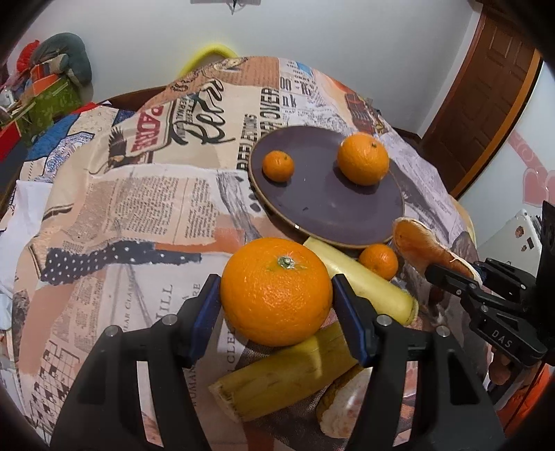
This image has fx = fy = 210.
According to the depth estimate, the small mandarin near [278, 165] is 21 centimeters from the camera.
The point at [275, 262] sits 10 centimeters from the camera.
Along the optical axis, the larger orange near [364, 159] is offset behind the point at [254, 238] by 4 centimeters.
